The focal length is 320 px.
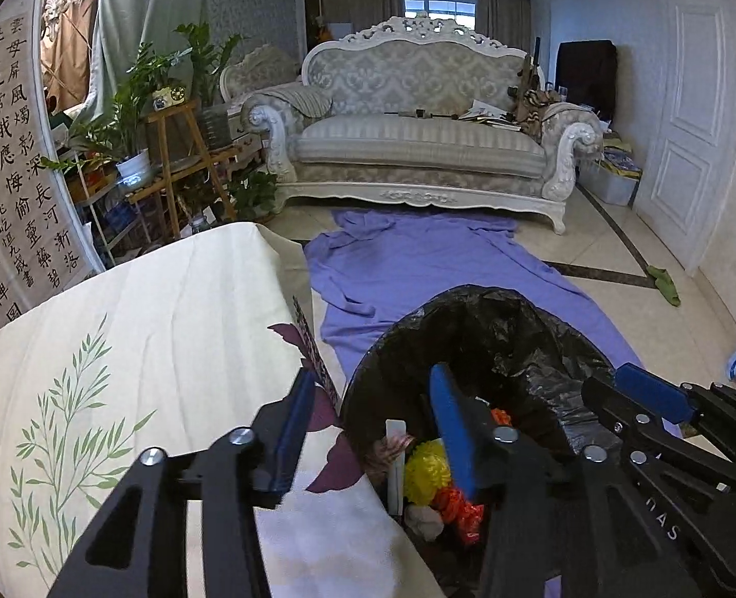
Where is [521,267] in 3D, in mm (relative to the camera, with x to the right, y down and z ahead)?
(667, -138, 1255)

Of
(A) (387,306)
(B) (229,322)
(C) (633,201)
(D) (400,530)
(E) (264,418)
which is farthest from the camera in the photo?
(C) (633,201)

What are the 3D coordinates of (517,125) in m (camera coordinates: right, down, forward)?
(0.804, -0.936, 1.374)

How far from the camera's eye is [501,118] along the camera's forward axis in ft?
4.784

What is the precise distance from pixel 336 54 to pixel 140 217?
1.615 meters

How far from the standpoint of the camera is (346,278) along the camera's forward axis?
4.051 ft

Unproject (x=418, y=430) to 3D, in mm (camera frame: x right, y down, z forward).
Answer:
(57, 149, 335)

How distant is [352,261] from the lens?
1318mm

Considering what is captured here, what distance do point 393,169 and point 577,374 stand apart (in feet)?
4.603

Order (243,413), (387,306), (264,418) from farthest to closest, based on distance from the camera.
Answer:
(387,306), (243,413), (264,418)

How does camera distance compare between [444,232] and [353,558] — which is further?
[444,232]

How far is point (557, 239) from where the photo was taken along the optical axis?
1.451m

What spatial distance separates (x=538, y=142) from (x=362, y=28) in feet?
14.854

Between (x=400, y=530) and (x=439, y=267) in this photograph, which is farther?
(x=439, y=267)

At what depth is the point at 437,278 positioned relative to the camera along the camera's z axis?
1213 mm

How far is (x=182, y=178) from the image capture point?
113.0 centimetres

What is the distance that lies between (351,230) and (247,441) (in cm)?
148.7

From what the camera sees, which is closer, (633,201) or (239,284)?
(239,284)

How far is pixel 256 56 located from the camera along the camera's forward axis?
100.78 inches

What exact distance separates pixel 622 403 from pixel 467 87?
2107 mm

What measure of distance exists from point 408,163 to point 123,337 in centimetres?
145.9

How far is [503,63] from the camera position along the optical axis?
148.0cm

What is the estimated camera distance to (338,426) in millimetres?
158
